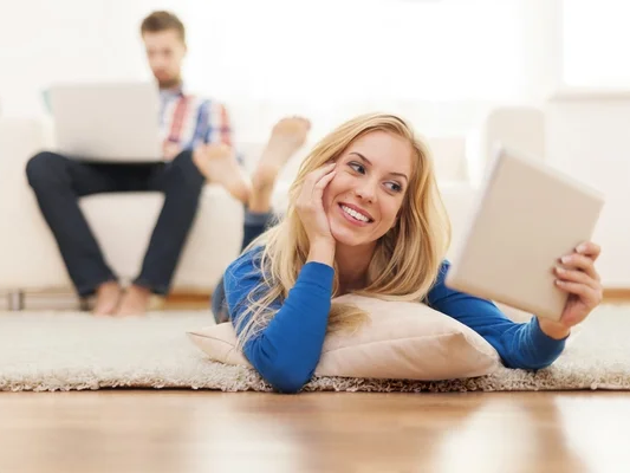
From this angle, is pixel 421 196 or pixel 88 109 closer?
pixel 421 196

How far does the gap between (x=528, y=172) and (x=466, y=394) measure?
38 centimetres

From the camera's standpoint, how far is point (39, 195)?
2678 millimetres

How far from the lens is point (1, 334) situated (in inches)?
81.3

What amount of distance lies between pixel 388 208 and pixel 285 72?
255 cm

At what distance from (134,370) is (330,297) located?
35 centimetres

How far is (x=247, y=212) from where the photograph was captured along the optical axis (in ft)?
6.93

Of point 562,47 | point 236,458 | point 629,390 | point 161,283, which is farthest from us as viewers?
point 562,47

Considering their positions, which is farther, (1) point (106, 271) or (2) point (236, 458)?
(1) point (106, 271)

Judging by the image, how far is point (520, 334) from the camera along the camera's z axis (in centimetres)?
134

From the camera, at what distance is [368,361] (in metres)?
1.28

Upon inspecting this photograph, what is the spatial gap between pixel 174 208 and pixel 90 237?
0.94ft

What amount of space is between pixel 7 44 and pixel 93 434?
10.9 feet

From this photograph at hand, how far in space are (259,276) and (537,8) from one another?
8.93ft

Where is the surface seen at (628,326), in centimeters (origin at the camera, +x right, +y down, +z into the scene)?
(78, 22, 207)

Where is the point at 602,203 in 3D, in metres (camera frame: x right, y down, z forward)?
(0.38, -0.04, 1.10)

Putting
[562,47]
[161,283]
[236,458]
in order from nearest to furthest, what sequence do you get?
[236,458] → [161,283] → [562,47]

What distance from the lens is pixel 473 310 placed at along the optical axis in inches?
57.1

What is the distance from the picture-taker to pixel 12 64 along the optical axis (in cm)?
389

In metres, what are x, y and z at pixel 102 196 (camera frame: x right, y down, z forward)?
(-0.70, -0.13, 2.76)

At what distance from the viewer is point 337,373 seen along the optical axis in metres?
1.31

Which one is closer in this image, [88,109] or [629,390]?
[629,390]

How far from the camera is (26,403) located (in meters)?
1.20
